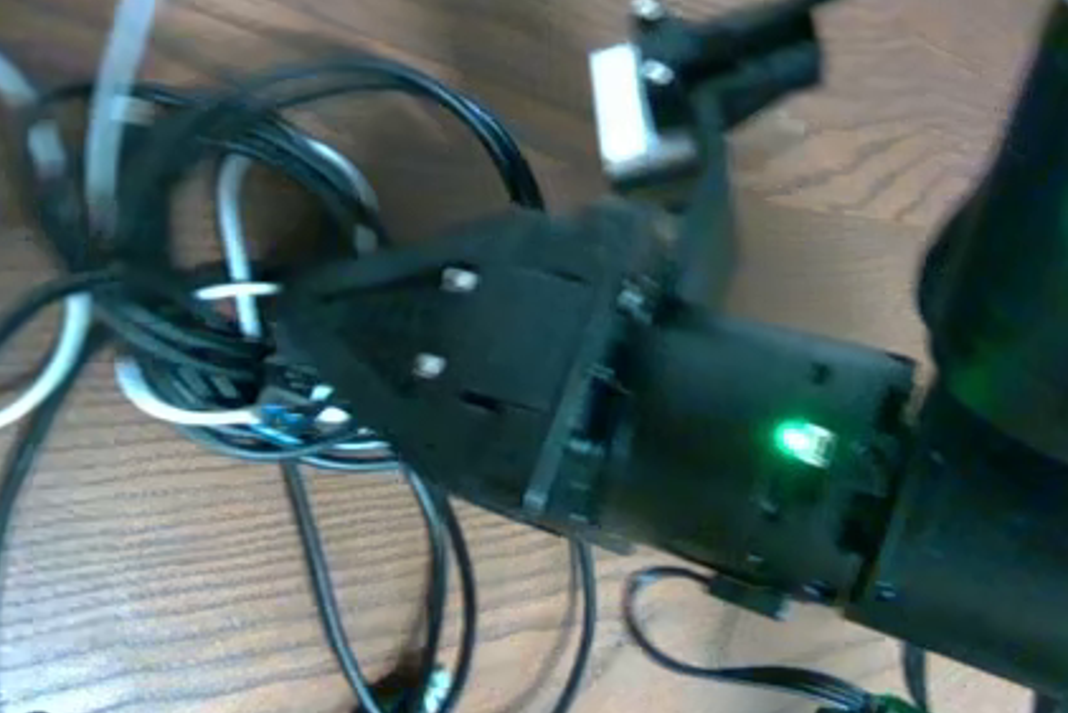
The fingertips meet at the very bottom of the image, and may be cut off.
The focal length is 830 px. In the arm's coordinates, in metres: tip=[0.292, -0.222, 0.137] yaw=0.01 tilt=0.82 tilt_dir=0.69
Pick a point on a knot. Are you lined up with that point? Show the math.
Knot: at (216, 313)
Where the gripper would land if lowered vertically: (69, 555)
Gap right in the image ≈ 0.031 m
Gap up in the image ≈ 0.064 m
Image right, in the arm's axes = (cos(yaw), sin(yaw)) = (cos(0.01), sin(0.01)) = (1.000, 0.010)
Image up, in the arm's axes = (-sin(yaw), cos(yaw)) = (-0.010, 1.000)
Move = gap right * image right + gap up * image up = 0.031 * (1.000, 0.010) + 0.064 * (-0.010, 1.000) = (0.030, 0.064) m
Goal = tip + move = (0.292, -0.222) + (0.030, 0.064) = (0.322, -0.158) m
Length of the move = sqrt(0.030^2 + 0.064^2) = 0.071 m
Lined up (within 0.02 m)? 0.071 >= 0.02, so no
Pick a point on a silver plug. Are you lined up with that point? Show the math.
Silver plug: at (638, 112)
Where the gripper would land if lowered vertically: (69, 555)
Gap right in the image ≈ 0.107 m
Gap up in the image ≈ 0.114 m
Image right, in the arm's axes = (cos(yaw), sin(yaw)) = (cos(0.01), sin(0.01)) = (1.000, 0.010)
Image up, in the arm's axes = (-sin(yaw), cos(yaw)) = (-0.010, 1.000)
Move = gap right * image right + gap up * image up = 0.107 * (1.000, 0.010) + 0.114 * (-0.010, 1.000) = (0.106, 0.115) m
Goal = tip + move = (0.292, -0.222) + (0.106, 0.115) = (0.398, -0.107) m
Length of the move = sqrt(0.106^2 + 0.115^2) = 0.156 m
Lined up (within 0.02 m)? 0.156 >= 0.02, so no
